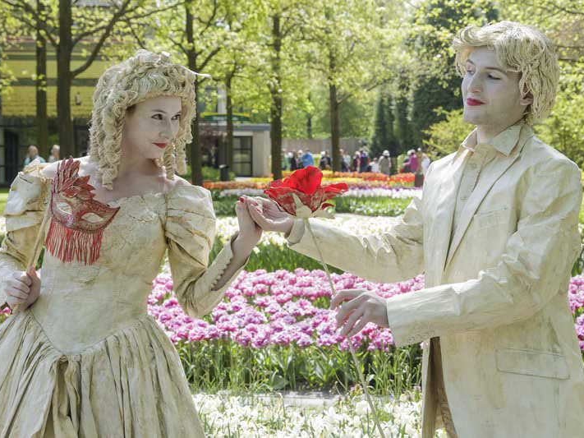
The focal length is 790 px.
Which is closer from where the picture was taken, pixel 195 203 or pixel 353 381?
pixel 195 203

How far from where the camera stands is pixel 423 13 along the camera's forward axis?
43.3 feet

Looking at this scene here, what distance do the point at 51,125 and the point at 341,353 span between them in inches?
1142

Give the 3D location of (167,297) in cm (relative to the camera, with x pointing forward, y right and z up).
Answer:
(648, -103, -65)

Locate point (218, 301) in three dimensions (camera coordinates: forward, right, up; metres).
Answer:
(2.68, -0.25, -0.28)

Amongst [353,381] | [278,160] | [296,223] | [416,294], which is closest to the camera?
[416,294]

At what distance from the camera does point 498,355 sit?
6.90ft

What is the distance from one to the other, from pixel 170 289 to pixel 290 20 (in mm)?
17556

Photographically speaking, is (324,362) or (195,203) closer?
(195,203)

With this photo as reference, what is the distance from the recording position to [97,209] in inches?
103

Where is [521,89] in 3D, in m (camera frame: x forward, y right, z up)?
(2.16, 0.63, 0.36)

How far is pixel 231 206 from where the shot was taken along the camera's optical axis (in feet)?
52.5

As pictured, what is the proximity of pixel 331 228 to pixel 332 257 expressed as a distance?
94 millimetres

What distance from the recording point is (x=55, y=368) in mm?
2436

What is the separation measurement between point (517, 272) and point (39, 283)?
1592 mm

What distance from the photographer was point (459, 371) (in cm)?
217

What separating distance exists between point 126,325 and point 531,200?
4.42 ft

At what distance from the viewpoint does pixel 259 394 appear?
457 centimetres

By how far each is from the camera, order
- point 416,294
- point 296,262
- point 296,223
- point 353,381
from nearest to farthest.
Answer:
point 416,294 < point 296,223 < point 353,381 < point 296,262

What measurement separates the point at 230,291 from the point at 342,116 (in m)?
50.6

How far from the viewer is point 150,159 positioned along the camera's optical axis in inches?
111

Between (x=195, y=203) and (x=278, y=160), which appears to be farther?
(x=278, y=160)

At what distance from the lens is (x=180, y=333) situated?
5.04 meters
